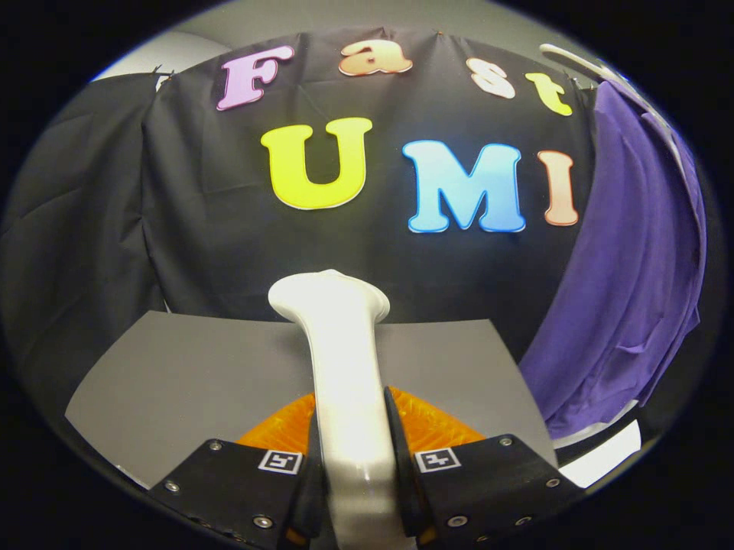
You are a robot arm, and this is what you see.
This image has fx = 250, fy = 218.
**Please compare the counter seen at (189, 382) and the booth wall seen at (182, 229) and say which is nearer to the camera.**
Pretty sure it's the counter.

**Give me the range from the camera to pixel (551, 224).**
It's 65.8 cm away.

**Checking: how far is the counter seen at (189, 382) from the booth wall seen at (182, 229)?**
Approximately 64.0 cm.

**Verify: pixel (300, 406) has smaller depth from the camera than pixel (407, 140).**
yes

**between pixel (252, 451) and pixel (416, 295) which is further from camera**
It would be pixel (416, 295).

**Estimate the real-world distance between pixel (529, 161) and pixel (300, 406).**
Roughly 87.2 cm.

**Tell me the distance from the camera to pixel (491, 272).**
Roughly 73.5 cm.

